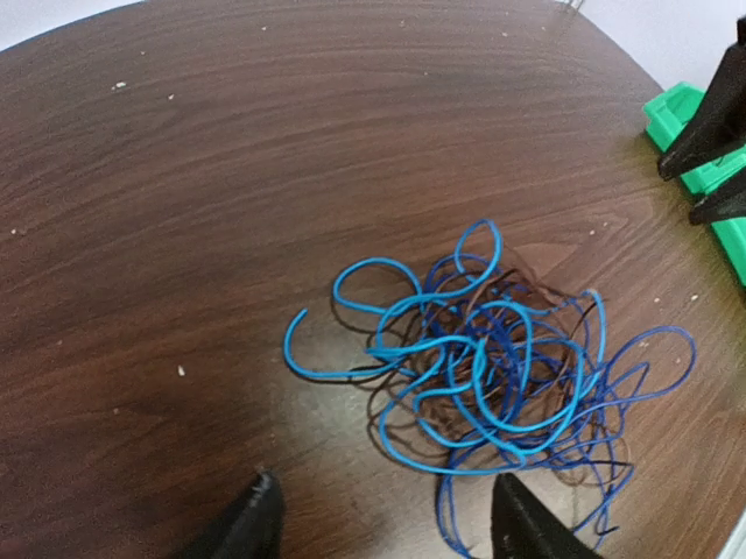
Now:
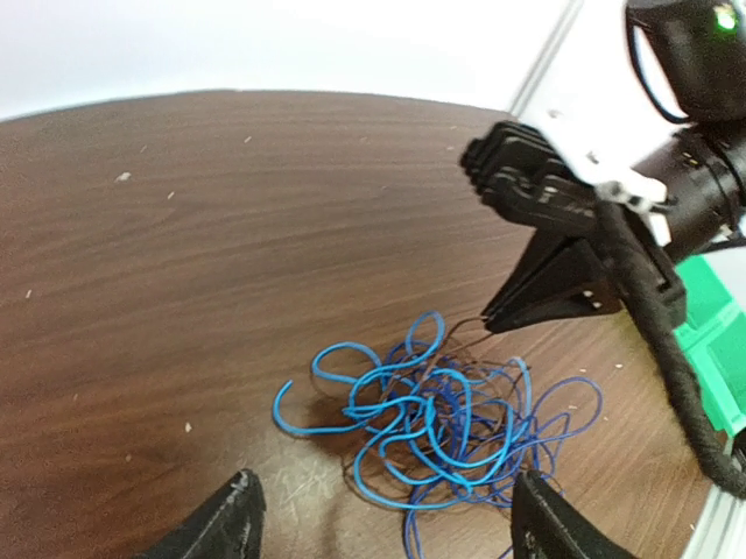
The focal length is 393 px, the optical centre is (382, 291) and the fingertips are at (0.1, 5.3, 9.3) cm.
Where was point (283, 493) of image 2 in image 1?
[295, 450]
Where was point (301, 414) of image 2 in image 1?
[317, 350]
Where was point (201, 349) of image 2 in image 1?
[199, 274]
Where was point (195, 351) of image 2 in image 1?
[192, 276]
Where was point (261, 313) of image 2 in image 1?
[273, 225]
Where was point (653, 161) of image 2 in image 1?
out of view
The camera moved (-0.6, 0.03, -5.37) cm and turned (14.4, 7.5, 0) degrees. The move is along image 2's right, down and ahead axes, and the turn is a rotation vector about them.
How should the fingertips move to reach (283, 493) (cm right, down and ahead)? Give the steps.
Match in image 1: (295, 450)
Lens distortion: too large to triangulate
Depth by eye ≈ 18.6 cm
Right of the camera ≈ -5.3 cm
Down from the camera ≈ 10.7 cm
Offset = (right, down, depth) − fingertips = (-5.3, 10.7, 18.6) − (0.1, 5.3, 9.3) = (-5.4, 5.4, 9.3) cm
Would the fingertips close on that exact spot? no
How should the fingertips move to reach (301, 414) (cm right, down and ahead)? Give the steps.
Match in image 1: (317, 350)
Lens distortion: too large to triangulate
Depth by eye ≈ 22.0 cm
Right of the camera ≈ -4.8 cm
Down from the camera ≈ 7.2 cm
Offset = (right, down, depth) − fingertips = (-4.8, 7.2, 22.0) − (0.1, 5.3, 9.3) = (-4.9, 1.9, 12.7) cm
Would the fingertips close on that exact spot? no
